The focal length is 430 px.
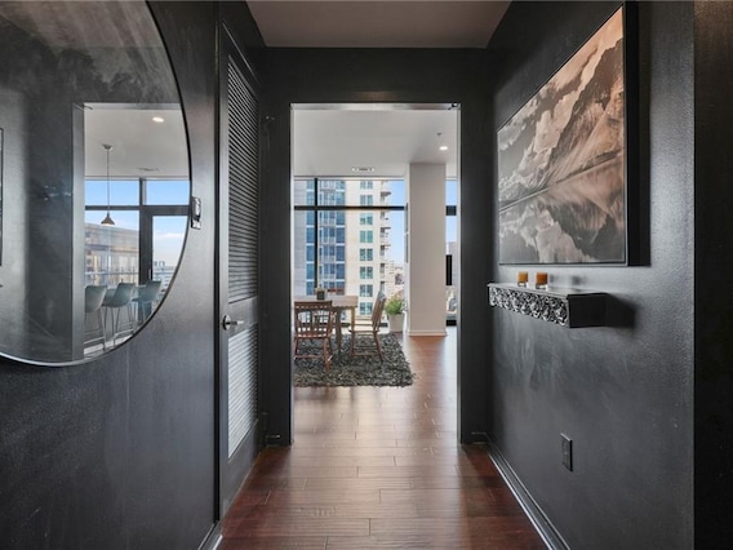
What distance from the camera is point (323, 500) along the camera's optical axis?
2182 millimetres

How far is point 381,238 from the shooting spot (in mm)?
8238

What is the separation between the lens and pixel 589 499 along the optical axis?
1.51 meters

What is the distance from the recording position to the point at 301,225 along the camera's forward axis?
810 cm

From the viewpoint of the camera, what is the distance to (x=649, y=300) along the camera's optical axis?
1.19m

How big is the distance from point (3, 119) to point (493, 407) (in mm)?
2623

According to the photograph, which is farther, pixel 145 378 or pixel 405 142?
pixel 405 142

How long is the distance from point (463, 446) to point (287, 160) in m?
2.20

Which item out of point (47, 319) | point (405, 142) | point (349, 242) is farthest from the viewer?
point (349, 242)

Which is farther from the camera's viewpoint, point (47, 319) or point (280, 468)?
point (280, 468)

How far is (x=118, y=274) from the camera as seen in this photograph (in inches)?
43.9

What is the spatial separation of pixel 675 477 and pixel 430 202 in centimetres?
645

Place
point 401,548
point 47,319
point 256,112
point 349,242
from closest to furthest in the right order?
point 47,319
point 401,548
point 256,112
point 349,242

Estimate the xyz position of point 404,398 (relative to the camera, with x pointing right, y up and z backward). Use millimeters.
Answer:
(342, -1101, -3826)

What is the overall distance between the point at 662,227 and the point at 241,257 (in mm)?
1953

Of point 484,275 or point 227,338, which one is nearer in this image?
point 227,338

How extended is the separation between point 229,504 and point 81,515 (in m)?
1.21

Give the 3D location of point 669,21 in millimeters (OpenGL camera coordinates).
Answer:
(806, 675, -1127)

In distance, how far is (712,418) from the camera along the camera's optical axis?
103 cm

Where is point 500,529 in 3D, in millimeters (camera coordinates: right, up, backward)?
(602, -1147, -1920)

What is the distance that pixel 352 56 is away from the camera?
279 centimetres

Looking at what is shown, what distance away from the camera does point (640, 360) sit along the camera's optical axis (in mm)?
1221

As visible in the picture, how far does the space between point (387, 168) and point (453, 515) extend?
601cm
